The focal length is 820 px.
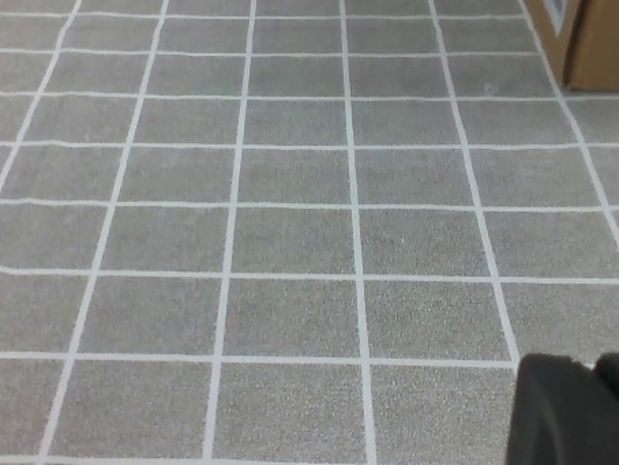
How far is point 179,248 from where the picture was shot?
0.311 m

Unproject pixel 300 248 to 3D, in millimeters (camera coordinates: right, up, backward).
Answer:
(-3, -6, -312)

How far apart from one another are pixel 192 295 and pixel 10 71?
0.183 metres

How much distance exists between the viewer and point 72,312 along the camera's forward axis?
0.936 ft

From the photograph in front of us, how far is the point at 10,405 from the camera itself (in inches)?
10.07

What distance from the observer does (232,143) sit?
0.361m

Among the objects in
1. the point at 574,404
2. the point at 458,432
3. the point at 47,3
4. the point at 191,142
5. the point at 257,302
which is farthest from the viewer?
the point at 47,3

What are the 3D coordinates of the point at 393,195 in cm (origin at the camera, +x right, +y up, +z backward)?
(3.4, 1.5, -33.7)

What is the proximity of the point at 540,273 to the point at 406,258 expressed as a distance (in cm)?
4.8

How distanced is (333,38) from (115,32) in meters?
0.114

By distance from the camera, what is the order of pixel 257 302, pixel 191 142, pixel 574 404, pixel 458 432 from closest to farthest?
pixel 574 404 < pixel 458 432 < pixel 257 302 < pixel 191 142

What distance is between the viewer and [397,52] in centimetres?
42.0

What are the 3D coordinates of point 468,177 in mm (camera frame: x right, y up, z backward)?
(65, 22, -346)

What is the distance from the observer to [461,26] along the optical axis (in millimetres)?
441

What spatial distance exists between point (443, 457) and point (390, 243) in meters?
0.093

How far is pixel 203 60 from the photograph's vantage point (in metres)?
0.413

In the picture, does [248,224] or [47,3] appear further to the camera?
[47,3]

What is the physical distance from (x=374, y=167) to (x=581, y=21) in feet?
0.368

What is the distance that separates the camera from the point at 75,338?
277 mm

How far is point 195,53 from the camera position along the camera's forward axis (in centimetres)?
41.8

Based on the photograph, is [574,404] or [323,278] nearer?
[574,404]

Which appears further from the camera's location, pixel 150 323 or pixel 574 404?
pixel 150 323

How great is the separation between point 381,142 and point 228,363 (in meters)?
0.137
